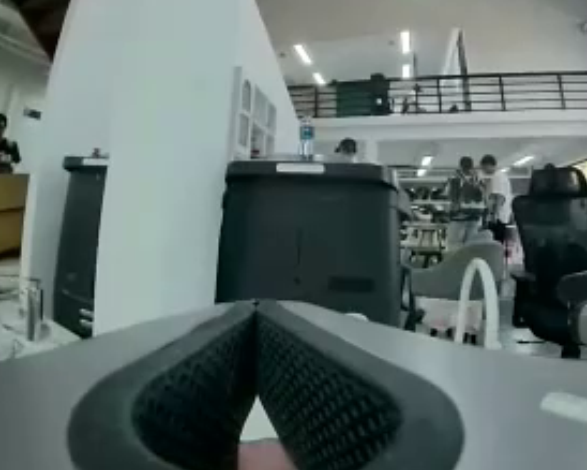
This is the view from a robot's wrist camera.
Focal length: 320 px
Checking: how far is the spot at pixel [487, 9] from the spot at pixel [161, 28]? [m] Just the number. Answer: 7.47
distance from the spot at pixel [463, 250] to the spot at pixel [174, 299]? [m] Just the number. Answer: 1.22
Let me know the depth of the spot at pixel [487, 9]. [m] Just the number. Answer: 5.16
Is the spot at pixel [37, 108] nearer to the camera than the spot at pixel [290, 61], or the other way round? Answer: spot at pixel [37, 108]
Which is more close to camera, the spot at pixel [161, 28] or the spot at pixel [489, 119]? Answer: spot at pixel [161, 28]
Which is the far one, the spot at pixel [174, 299] or the spot at pixel [463, 250]? Answer: spot at pixel [463, 250]
how far the spot at pixel [290, 61] from the spot at pixel [37, 108]
[m] Just the number. Answer: 5.29
